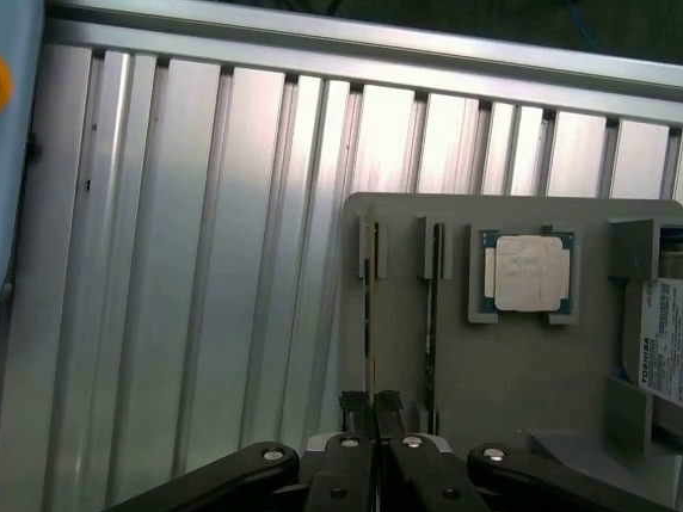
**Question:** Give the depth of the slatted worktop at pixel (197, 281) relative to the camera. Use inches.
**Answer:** 11.4 in

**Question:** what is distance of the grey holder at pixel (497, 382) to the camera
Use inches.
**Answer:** 11.1 in

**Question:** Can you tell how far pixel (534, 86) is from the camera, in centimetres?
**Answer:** 29.0 cm

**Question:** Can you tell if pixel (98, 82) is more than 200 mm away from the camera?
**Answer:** yes

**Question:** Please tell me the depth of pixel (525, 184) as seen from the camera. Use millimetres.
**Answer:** 289 mm

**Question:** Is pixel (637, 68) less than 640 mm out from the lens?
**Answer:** yes

